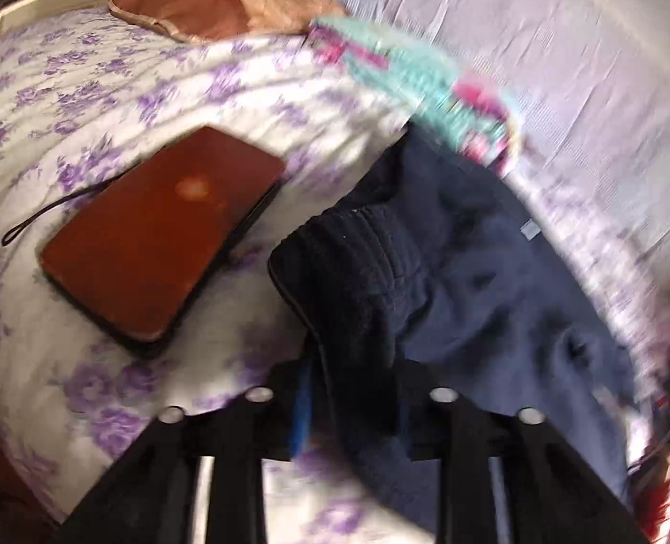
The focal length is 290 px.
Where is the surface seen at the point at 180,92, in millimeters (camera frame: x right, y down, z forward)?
(-126, -142, 177)

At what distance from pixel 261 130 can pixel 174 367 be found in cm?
20.3

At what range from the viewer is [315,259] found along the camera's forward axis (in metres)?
0.123

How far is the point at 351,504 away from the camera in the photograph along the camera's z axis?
101 millimetres

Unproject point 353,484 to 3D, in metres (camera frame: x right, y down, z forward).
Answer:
(0.007, 0.096, 0.107)

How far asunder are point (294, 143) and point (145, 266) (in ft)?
0.576

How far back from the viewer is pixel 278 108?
25.5 cm

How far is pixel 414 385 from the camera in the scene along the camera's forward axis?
0.083 meters

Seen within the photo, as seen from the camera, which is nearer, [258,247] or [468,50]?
[258,247]

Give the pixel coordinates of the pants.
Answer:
(471,261)

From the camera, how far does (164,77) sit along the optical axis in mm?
208

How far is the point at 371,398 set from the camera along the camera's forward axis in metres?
0.105

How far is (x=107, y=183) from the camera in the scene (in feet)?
0.420

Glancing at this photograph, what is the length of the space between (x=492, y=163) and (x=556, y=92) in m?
0.485

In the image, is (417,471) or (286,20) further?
(286,20)

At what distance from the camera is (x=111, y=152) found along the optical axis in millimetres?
138

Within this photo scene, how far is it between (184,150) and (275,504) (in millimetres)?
198

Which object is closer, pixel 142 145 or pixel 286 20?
pixel 142 145
